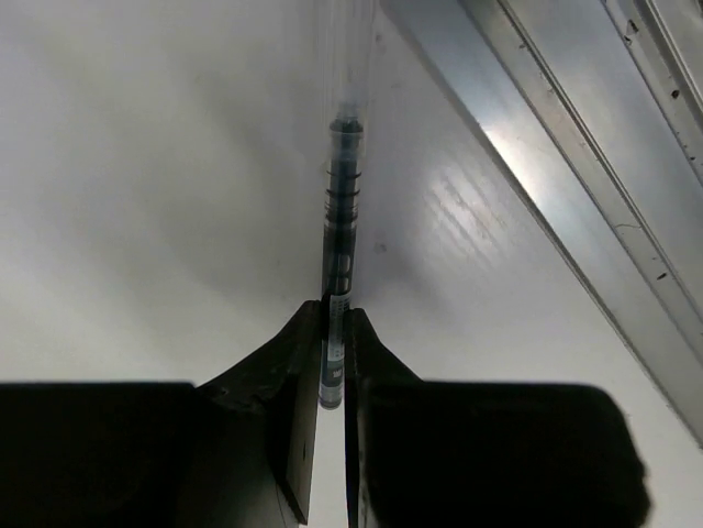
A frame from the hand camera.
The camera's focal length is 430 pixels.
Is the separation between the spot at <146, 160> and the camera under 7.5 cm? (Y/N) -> N.
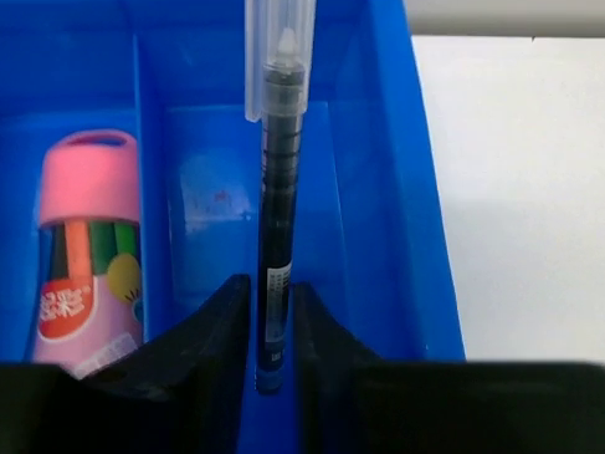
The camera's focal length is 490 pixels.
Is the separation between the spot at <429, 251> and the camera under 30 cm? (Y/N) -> Y.
